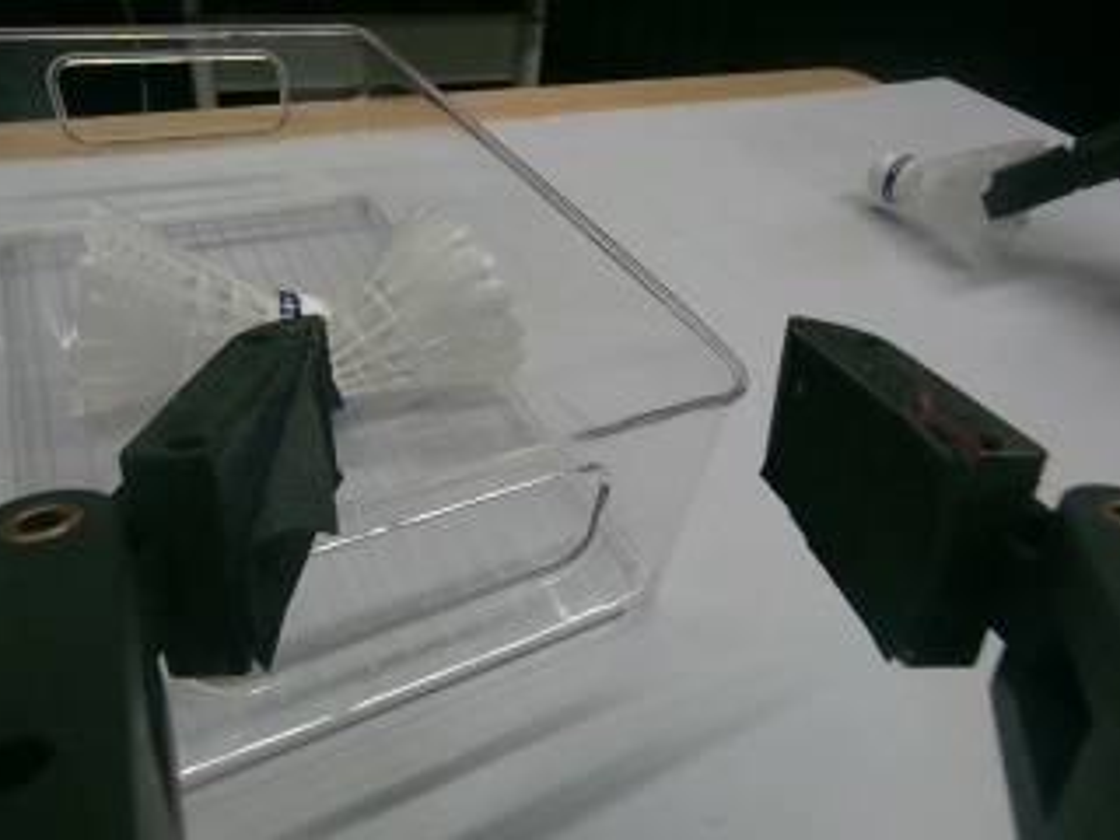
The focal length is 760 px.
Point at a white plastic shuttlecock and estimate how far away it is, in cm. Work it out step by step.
Position in the image: (932, 190)
Edge pixels: (955, 155), (966, 256)
Size in pixels = √((966 - 955)² + (256 - 155)²) = 102 px
Physical size ≈ 5.2 cm
Distance = focal length × physical size / size in pixels = 760 × 5.2 / 102 = 38.7 cm
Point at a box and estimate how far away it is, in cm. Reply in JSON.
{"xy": [519, 481], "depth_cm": 14.3}
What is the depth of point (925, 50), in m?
0.879
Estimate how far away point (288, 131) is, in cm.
34.1
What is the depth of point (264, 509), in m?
0.084
